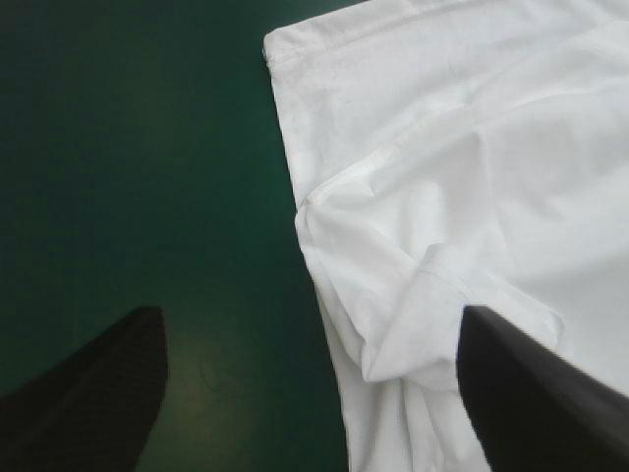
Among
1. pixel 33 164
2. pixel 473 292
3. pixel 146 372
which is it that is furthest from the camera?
pixel 33 164

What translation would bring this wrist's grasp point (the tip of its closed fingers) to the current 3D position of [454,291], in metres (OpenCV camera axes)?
(0.071, 0.009, 0.126)

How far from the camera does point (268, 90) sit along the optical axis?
0.324 meters

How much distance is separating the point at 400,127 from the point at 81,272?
0.745 ft

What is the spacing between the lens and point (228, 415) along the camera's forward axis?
0.952 ft

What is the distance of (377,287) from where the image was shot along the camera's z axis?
0.849 feet

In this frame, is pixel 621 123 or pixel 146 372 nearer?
pixel 146 372

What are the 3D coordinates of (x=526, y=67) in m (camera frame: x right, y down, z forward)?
(0.132, -0.088, 0.300)

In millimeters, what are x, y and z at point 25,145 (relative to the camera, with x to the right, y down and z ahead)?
(-200, -47, 345)

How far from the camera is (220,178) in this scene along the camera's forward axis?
31.8cm

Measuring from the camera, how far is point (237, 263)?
0.306 metres

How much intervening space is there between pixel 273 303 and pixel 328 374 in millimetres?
53

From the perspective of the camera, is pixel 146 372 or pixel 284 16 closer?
pixel 146 372

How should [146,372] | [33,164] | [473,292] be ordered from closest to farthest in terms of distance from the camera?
1. [146,372]
2. [473,292]
3. [33,164]

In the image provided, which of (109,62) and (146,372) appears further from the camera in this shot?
(109,62)

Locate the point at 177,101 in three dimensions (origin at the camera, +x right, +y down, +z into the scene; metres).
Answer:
(-0.091, -0.075, 0.333)

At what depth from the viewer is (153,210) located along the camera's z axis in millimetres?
321

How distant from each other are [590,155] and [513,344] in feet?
0.764

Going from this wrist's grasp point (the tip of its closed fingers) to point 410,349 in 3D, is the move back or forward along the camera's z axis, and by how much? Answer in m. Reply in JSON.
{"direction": "forward", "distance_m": 0.113}

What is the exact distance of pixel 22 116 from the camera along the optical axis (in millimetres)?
350

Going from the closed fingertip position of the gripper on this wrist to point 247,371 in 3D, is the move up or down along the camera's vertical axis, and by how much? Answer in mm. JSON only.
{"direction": "down", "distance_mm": 64}

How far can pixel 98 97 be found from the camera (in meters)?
0.343

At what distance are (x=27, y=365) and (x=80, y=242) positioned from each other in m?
0.084

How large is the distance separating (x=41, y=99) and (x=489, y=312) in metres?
0.348

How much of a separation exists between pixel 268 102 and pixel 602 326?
23.7cm

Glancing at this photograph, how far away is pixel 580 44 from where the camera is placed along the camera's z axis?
29.8 centimetres

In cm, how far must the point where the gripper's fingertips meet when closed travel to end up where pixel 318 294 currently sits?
17.3
